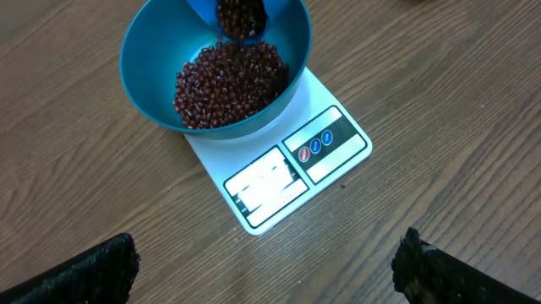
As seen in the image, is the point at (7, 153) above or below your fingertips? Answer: above
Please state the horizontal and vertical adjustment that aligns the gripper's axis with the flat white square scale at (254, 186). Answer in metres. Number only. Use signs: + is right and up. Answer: -0.016, -0.077
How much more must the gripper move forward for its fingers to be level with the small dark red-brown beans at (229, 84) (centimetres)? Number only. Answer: 20.0
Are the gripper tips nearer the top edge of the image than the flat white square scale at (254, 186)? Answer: no
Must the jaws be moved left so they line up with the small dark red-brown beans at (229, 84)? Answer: yes
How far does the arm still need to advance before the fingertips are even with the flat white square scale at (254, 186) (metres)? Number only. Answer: 0.159
